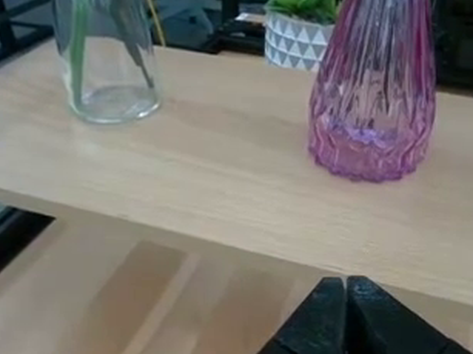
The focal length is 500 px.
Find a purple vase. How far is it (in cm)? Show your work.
Pixel: (372, 106)
Edge pixels: (326, 54), (433, 58)
Apparent size = sqrt((433 - 326)^2 + (58 - 54)^2) = 107 px
Physical size ≈ 5.3 cm
Distance from the camera = focal length * physical size / apparent size = 500 * 5.3 / 107 = 24.8 cm
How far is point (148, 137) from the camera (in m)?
0.296
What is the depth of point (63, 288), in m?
0.390
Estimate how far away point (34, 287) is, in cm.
38.9
